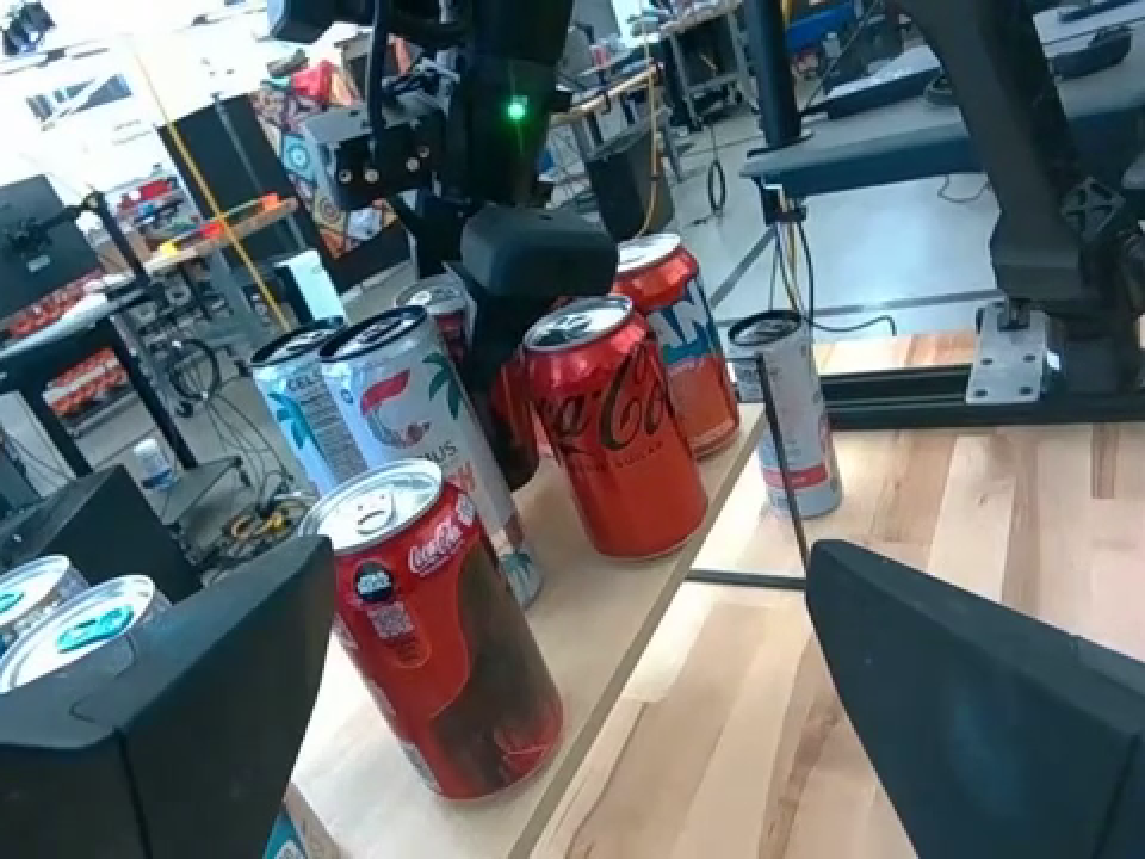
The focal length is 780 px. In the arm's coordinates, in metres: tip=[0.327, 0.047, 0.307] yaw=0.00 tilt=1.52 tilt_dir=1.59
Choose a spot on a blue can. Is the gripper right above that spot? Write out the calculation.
Blue can: at (15, 600)
Where the gripper would land: below the image
Error right in the image ≈ -0.212 m
Error up in the image ≈ 0.141 m
Image right, in the arm's axes = (cos(yaw), sin(yaw)) = (cos(0.00), sin(0.00)) = (1.000, 0.000)
Image up, in the arm's axes = (-sin(yaw), cos(yaw)) = (0.000, 1.000)
Move = error right · image right + error up · image up = -0.212 · (1.000, 0.000) + 0.141 · (0.000, 1.000) = (-0.212, 0.141) m
New position = tip + move = (0.327, 0.047) + (-0.212, 0.141) = (0.115, 0.188) m
Length of the move = √((-0.212)² + 0.141²) = 0.255 m
Lined up (within 0.02 m)? 0.255 ≥ 0.02, so no
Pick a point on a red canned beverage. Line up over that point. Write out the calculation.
Red canned beverage: at (435, 635)
Where the gripper would land: below the image
Error right in the image ≈ -0.063 m
Error up in the image ≈ 0.118 m
Image right, in the arm's axes = (cos(yaw), sin(yaw)) = (cos(0.00), sin(0.00)) = (1.000, 0.000)
Image up, in the arm's axes = (-sin(yaw), cos(yaw)) = (0.000, 1.000)
Move = error right · image right + error up · image up = -0.063 · (1.000, 0.000) + 0.118 · (0.000, 1.000) = (-0.063, 0.118) m
New position = tip + move = (0.327, 0.047) + (-0.063, 0.118) = (0.264, 0.165) m
Length of the move = √((-0.063)² + 0.118²) = 0.134 m
Lined up before the move (within 0.02 m)? 0.134 ≥ 0.02, so no
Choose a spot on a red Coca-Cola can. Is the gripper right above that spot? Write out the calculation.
Red Coca-Cola can: at (588, 347)
Where the gripper would land: below the image
Error right in the image ≈ 0.014 m
Error up in the image ≈ 0.242 m
Image right, in the arm's axes = (cos(yaw), sin(yaw)) = (cos(0.00), sin(0.00)) = (1.000, 0.000)
Image up, in the arm's axes = (-sin(yaw), cos(yaw)) = (0.000, 1.000)
Move = error right · image right + error up · image up = 0.014 · (1.000, 0.000) + 0.242 · (0.000, 1.000) = (0.014, 0.242) m
New position = tip + move = (0.327, 0.047) + (0.014, 0.242) = (0.341, 0.289) m
Length of the move = √(0.014² + 0.242²) = 0.242 m
Lined up (within 0.02 m)? 0.242 ≥ 0.02, so no
